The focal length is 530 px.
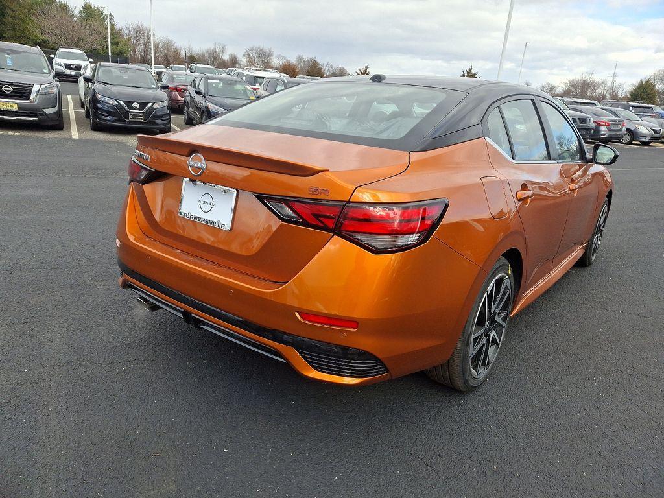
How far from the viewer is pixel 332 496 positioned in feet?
6.95

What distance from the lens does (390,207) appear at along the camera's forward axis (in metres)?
2.04

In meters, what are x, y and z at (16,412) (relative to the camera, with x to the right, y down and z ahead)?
(-1.45, 0.75, 2.43)

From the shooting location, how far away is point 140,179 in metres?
2.68

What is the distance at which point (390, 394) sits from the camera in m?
2.83

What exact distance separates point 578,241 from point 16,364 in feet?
13.3

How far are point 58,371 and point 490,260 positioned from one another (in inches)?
89.5

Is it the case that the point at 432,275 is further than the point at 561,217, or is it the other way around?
the point at 561,217

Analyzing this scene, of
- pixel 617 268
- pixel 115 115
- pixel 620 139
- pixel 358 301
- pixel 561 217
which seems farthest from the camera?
pixel 620 139

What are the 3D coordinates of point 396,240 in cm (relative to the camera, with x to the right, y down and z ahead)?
(25, -3, 205)

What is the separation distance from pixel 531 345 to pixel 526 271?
0.68 metres

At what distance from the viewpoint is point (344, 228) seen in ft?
6.66

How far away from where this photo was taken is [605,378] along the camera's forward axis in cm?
316

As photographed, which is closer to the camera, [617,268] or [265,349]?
[265,349]

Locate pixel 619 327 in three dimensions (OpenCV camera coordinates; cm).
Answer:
(212, 58, 392)

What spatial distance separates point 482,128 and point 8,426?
266 cm

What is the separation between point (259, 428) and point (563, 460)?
140cm

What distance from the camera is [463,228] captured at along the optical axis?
2303 millimetres

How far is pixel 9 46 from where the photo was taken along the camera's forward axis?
11.8 meters

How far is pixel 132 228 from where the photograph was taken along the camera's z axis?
2740mm

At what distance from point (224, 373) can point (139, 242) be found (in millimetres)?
838

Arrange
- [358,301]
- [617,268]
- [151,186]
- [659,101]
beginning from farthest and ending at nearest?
[659,101] > [617,268] > [151,186] > [358,301]

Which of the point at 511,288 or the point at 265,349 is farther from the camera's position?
the point at 511,288
